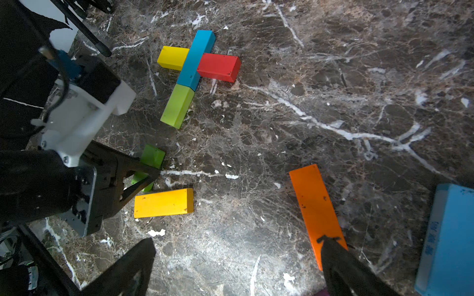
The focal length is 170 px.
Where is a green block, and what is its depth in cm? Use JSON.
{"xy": [180, 100], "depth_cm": 25.1}
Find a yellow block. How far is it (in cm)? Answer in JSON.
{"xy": [170, 202], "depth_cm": 22.0}
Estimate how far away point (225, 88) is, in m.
0.244
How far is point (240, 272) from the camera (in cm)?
18.8
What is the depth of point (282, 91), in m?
0.213
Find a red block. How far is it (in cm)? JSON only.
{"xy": [219, 67], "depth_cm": 23.7}
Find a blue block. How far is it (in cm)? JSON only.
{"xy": [205, 38], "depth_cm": 25.8}
